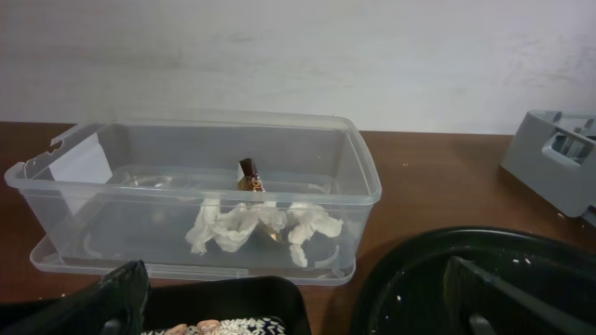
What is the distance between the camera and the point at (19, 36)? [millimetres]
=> Maybe 497 millimetres.
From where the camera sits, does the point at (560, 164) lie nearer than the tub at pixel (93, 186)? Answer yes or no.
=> No.
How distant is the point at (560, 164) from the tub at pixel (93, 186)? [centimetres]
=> The distance is about 58.5 centimetres.
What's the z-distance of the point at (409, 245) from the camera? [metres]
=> About 0.326 metres.
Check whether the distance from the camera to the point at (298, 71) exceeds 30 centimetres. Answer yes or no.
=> Yes.
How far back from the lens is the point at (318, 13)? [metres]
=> Looks like 0.522 metres.
